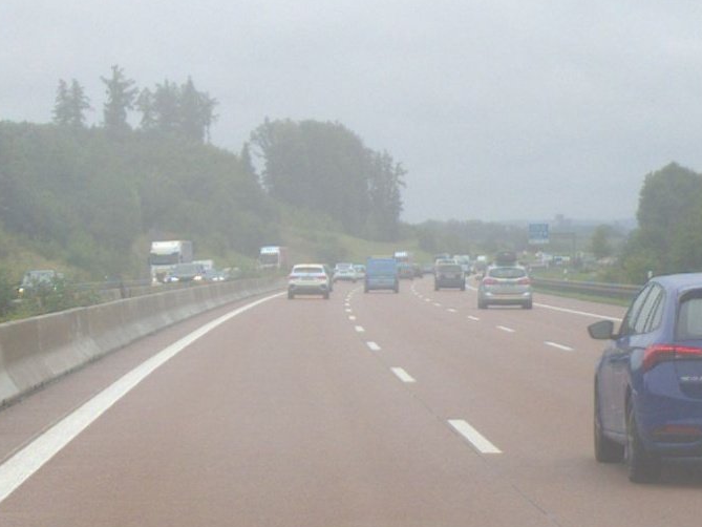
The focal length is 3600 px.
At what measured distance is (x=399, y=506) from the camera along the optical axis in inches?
902

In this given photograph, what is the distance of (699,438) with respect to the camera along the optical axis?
22.9 m

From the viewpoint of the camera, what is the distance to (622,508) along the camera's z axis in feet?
74.6

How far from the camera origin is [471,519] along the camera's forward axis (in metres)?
21.7

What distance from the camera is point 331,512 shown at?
874 inches

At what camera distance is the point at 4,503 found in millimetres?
22999

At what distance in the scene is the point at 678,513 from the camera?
73.7 feet
